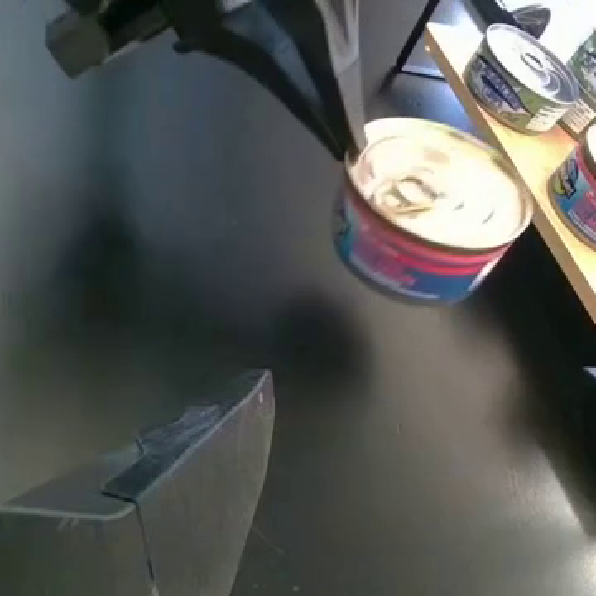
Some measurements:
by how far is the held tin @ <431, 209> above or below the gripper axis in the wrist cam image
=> 1.2 centimeters up
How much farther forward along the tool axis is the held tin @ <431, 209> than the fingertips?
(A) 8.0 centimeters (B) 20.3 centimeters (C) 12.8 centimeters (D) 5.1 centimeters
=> C
